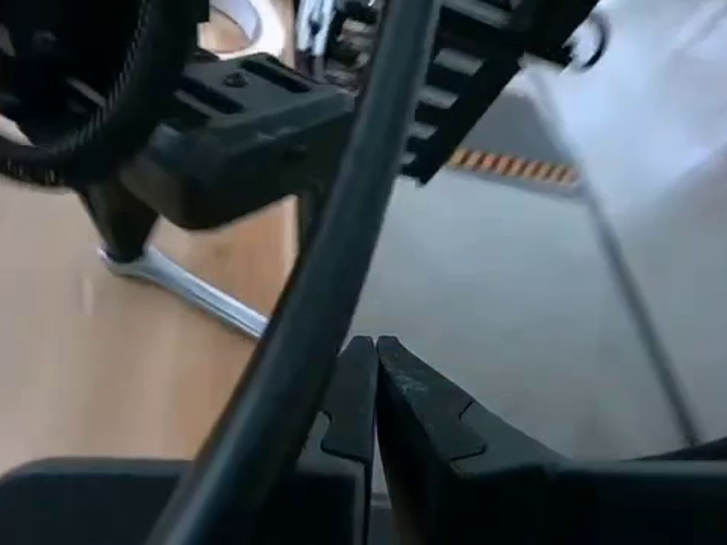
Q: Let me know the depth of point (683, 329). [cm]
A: 174.0 centimetres.
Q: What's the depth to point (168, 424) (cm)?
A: 18.2 centimetres.
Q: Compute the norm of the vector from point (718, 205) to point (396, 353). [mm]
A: 2842 millimetres.
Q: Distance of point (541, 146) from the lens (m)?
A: 2.045 metres.
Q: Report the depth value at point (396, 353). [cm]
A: 9.6 centimetres.
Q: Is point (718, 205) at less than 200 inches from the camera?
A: Yes.
